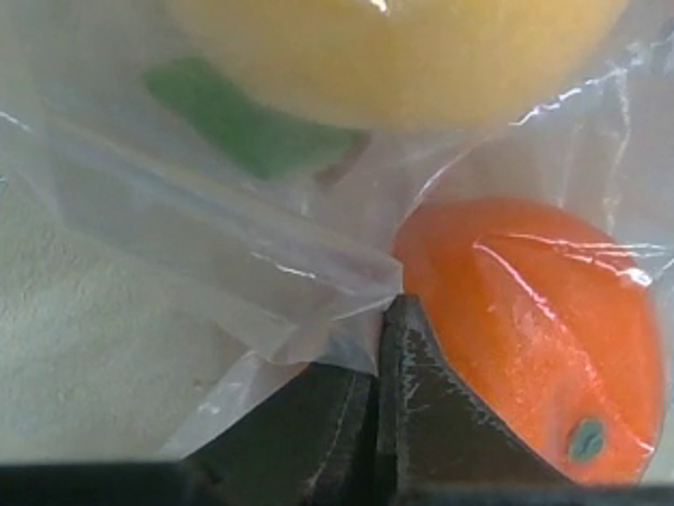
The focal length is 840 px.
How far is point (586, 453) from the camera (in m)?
0.163
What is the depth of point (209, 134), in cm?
15.4
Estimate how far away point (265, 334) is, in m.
0.177
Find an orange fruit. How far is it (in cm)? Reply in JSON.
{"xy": [539, 304], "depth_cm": 15.8}
